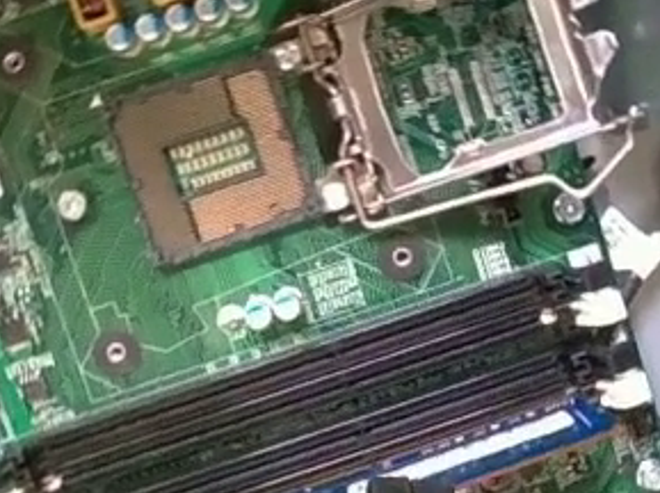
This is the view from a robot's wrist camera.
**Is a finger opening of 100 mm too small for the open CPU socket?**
no

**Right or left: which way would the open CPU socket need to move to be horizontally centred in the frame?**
right

